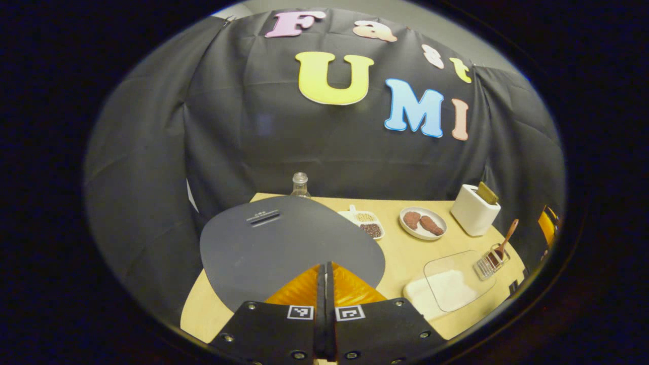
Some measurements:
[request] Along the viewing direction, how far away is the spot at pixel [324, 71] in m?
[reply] The depth at the spot at pixel [324, 71] is 0.548 m.
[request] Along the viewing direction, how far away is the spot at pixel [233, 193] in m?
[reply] The depth at the spot at pixel [233, 193] is 0.697 m.
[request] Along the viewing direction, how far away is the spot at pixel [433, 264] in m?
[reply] The depth at the spot at pixel [433, 264] is 0.294 m.
